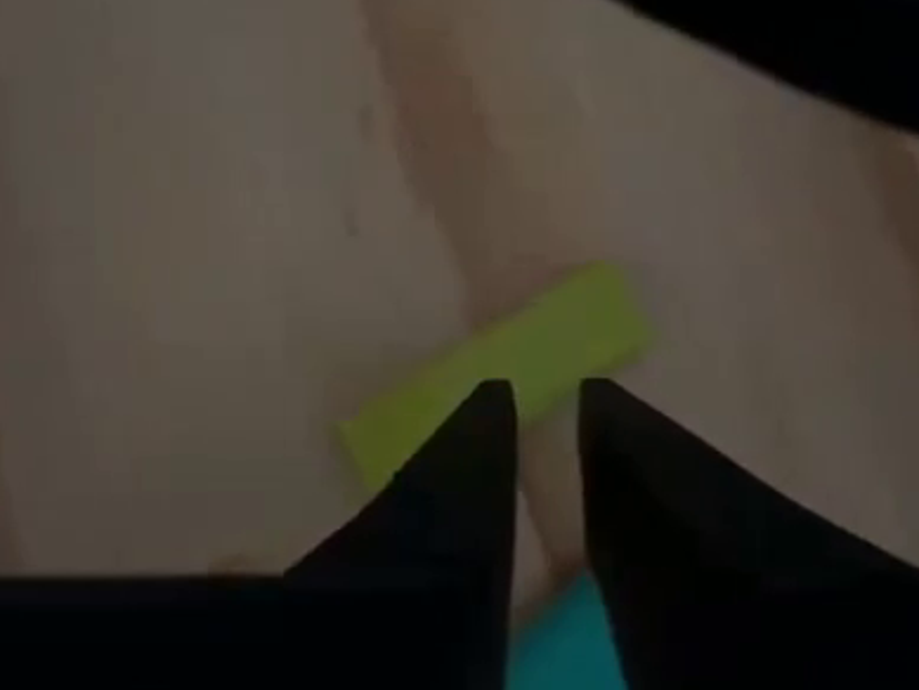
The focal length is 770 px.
**From the wrist camera view, how far is the cyan block located at <556, 641> from the fingertips in millimeters? Reply in plain English.**
It measures 95 millimetres.

